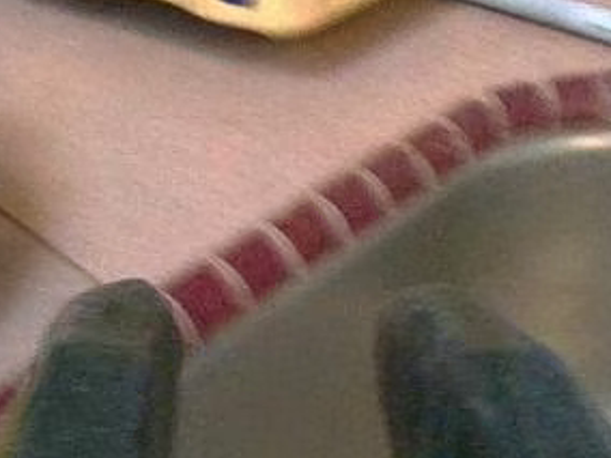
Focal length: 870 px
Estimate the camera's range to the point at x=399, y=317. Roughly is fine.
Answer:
I'd estimate 0.10 meters.
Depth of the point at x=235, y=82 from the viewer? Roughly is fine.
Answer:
Roughly 0.30 meters.
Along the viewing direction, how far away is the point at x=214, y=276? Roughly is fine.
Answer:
Roughly 0.22 meters from the viewpoint.
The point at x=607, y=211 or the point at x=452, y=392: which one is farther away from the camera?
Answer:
Probably the point at x=607, y=211.
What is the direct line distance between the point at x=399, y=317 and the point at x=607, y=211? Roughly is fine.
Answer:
I get 0.20 meters.
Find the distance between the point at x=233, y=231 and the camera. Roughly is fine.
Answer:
Its depth is about 0.23 meters.
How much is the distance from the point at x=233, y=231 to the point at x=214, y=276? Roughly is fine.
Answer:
Estimated: 0.02 meters.
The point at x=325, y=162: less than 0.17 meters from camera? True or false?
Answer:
False.
